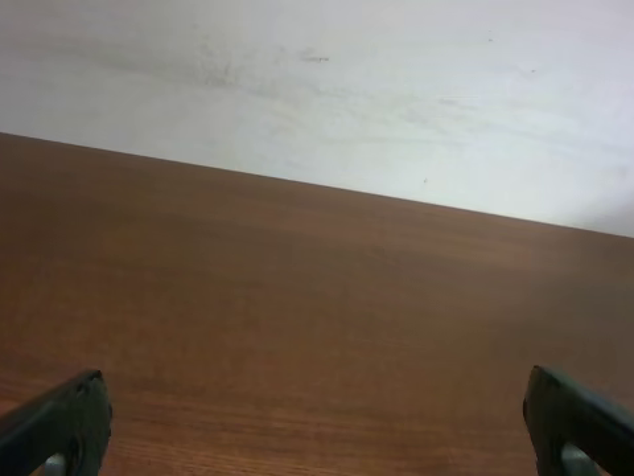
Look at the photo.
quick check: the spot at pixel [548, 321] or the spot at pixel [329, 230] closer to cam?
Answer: The spot at pixel [548, 321].
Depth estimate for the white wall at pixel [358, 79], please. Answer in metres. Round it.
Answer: 0.56 metres.
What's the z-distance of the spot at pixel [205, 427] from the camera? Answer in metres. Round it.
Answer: 0.27 metres.
